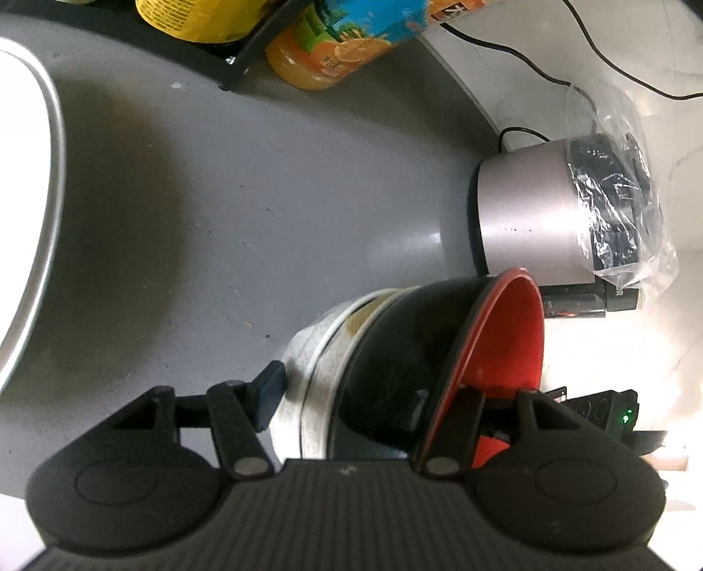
Operator: Pick the farther one: the surface at [368, 66] or the surface at [215, 329].
Robot: surface at [368, 66]
Operator: camera to the surface at [355, 135] distance pls
In metres, please. Round it. Number only.
Robot: 0.29
Operator: In this picture, how far from the camera is the surface at [424, 247], in metres? Round it. Number only.
Robot: 0.36
Operator: The surface at [386, 106] closer than 0.15 metres to the lens?
Robot: no
Operator: I wonder if the surface at [139, 66] is further away from the camera than the surface at [429, 209].
Robot: no
Operator: Based on this photo, what's the distance between the surface at [355, 135] and the surface at [215, 329], in metres? Round it. Number only.
Robot: 0.22
